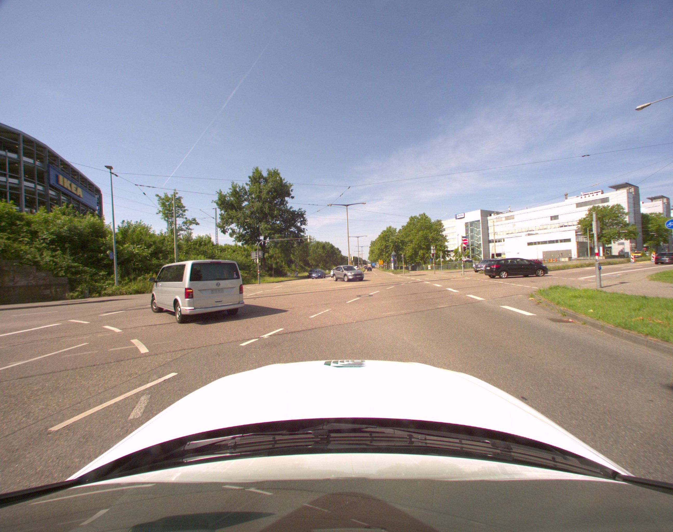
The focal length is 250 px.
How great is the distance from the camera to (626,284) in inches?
481

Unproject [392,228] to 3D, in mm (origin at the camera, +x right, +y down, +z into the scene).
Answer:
(14915, -10243, 73681)

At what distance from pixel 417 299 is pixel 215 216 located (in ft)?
163

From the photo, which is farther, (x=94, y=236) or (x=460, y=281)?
(x=94, y=236)

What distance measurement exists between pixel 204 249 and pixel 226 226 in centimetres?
949

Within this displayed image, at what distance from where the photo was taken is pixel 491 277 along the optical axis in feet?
69.6

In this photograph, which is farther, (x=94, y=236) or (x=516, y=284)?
(x=94, y=236)

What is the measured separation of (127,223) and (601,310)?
1483 inches

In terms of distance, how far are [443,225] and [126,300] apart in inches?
2565

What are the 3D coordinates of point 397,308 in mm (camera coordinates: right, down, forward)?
(1971, 1502, 8747)

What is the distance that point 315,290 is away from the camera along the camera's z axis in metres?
16.8

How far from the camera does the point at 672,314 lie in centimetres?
504

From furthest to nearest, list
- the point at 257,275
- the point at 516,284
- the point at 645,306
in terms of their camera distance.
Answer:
the point at 257,275, the point at 516,284, the point at 645,306

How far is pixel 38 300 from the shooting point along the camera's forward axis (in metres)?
17.6

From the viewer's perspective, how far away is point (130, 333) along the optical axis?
6.79 meters

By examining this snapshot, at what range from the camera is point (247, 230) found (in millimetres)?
48837

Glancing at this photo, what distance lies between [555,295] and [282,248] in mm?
39921

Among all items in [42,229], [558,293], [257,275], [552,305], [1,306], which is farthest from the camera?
[257,275]

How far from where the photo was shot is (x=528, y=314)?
7154 millimetres

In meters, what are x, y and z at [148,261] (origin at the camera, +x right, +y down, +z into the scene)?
(-17.69, -0.22, 23.10)

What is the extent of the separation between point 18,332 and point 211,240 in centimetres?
4322

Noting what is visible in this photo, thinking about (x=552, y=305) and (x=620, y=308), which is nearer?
(x=620, y=308)

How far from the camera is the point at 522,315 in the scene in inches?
275
